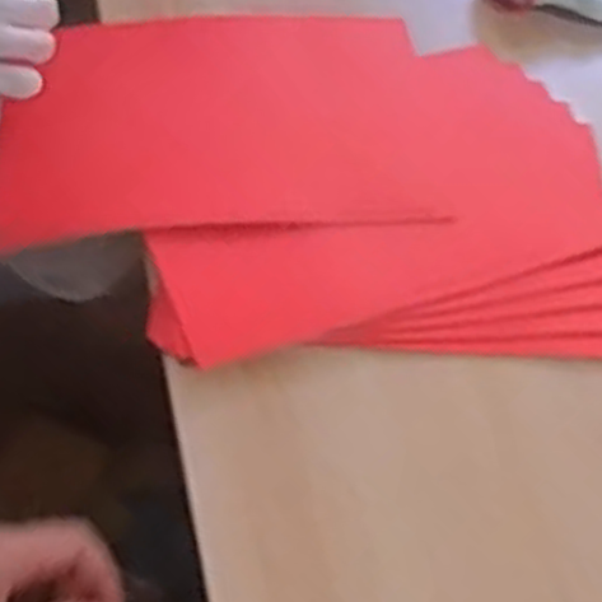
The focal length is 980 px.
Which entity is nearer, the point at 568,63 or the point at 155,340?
the point at 155,340

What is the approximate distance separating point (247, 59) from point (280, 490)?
1.038 feet

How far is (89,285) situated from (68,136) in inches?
8.69

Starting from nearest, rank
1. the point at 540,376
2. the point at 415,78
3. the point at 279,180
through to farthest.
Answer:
the point at 540,376 < the point at 279,180 < the point at 415,78

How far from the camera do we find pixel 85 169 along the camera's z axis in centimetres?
63.5

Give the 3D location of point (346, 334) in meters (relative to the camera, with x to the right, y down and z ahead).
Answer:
(0.027, 0.020, 0.583)

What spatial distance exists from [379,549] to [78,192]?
0.290 m

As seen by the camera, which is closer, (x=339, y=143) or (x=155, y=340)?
(x=155, y=340)

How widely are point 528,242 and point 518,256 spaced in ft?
0.050

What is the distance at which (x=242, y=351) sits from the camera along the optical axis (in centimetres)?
57.1

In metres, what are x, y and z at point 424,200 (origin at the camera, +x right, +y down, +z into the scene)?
(0.081, -0.066, 0.639)

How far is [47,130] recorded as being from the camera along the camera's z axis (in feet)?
2.146

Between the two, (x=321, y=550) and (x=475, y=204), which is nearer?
(x=321, y=550)

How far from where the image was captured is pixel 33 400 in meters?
1.143

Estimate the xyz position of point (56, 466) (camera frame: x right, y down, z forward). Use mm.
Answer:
(-284, 193, 1182)

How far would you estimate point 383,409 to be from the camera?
558 mm

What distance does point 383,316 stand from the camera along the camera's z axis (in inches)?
23.23

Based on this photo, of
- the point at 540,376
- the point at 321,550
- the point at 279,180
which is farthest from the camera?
the point at 279,180

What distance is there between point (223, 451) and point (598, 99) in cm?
40.1

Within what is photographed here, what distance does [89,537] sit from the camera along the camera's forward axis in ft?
1.659

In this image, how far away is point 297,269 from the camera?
23.91 inches

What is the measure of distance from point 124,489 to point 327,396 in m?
0.725

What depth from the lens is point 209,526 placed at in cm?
50.9
